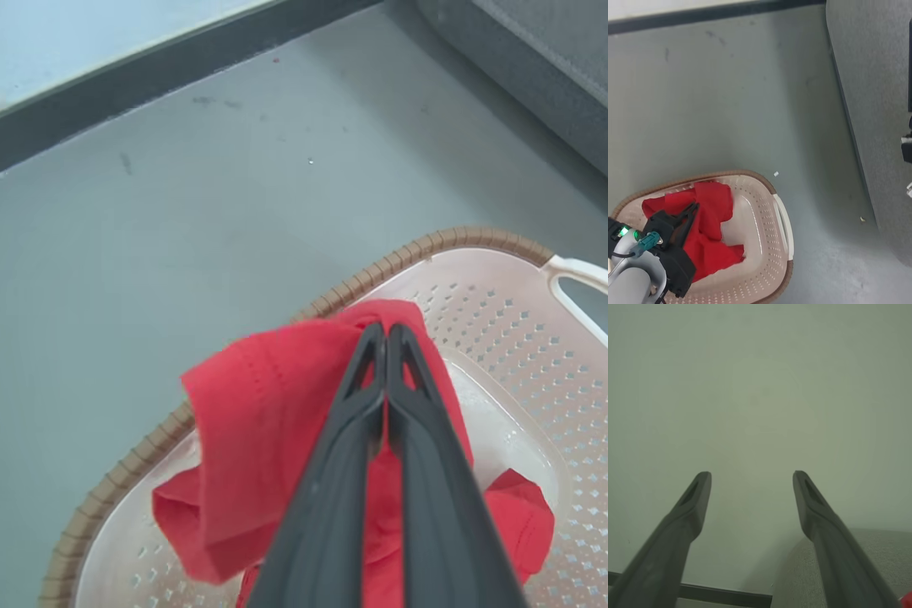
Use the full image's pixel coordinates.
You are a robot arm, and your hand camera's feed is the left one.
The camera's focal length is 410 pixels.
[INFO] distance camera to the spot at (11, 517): 32.1cm.
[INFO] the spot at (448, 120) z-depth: 46.0cm.
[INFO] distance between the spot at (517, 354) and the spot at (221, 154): 34.3cm.
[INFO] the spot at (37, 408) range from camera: 35.1cm.
